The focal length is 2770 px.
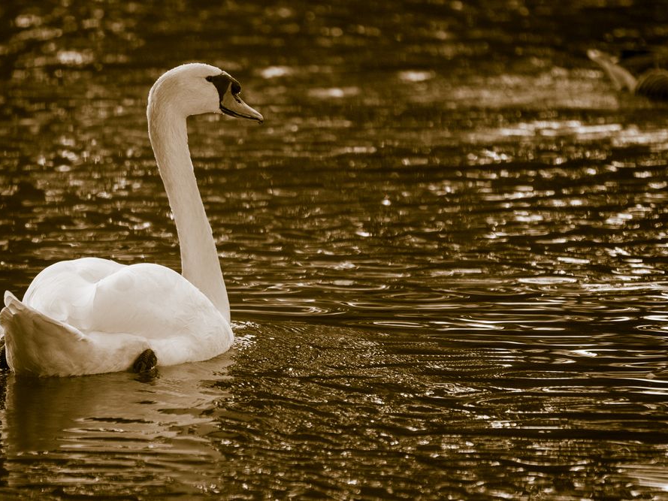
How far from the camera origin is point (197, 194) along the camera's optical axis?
18.5 m

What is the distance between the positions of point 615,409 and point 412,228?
32.2 feet

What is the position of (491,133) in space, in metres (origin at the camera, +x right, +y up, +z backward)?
(1.95, 1.45, -34.21)

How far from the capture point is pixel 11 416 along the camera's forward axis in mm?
15220

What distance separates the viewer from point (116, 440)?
14.2 metres

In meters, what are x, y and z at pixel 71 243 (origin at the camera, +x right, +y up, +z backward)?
(-2.26, 0.06, -23.87)

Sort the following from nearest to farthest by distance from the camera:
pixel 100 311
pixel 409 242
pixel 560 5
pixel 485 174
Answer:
1. pixel 100 311
2. pixel 409 242
3. pixel 485 174
4. pixel 560 5

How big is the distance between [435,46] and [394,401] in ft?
107

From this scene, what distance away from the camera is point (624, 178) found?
29.1 m

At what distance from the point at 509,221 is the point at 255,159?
645 centimetres

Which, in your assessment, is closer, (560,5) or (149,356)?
(149,356)

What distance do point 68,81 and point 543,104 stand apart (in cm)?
791

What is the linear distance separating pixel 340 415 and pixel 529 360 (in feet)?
8.25

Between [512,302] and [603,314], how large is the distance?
93 centimetres

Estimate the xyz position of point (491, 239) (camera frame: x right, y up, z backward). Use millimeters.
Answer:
(1358, 91, -23978)

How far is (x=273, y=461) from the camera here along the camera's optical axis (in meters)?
13.6

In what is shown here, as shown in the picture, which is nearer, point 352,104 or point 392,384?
point 392,384

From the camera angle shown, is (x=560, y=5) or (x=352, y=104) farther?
(x=560, y=5)

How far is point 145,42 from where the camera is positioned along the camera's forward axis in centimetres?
4836

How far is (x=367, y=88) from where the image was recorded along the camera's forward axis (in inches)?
1582

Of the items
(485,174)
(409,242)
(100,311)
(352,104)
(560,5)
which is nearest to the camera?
(100,311)

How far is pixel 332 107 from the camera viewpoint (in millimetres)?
37501

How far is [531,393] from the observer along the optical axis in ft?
52.0
